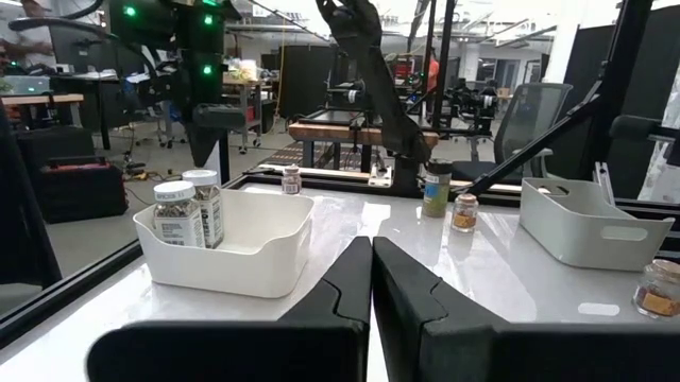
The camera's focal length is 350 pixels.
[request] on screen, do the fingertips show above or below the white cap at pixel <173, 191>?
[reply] In the image, the fingertips are below the white cap at pixel <173, 191>.
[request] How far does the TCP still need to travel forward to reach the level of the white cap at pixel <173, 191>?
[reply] Roughly 26.1 centimeters ahead of the tips.
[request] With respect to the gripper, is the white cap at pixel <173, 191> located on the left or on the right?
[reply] Easy: left.
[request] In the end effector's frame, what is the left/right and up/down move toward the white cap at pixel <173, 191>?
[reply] The gripper should go 19.8 centimeters left and 7.2 centimeters down.
